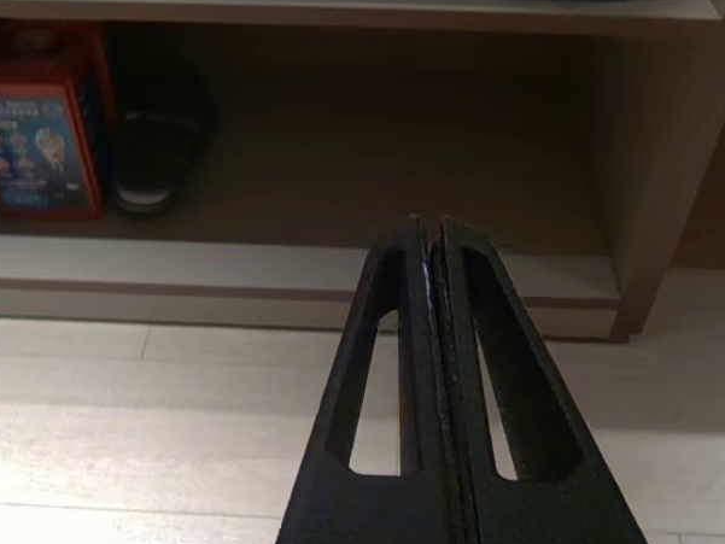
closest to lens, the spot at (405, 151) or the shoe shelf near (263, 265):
the shoe shelf near (263, 265)
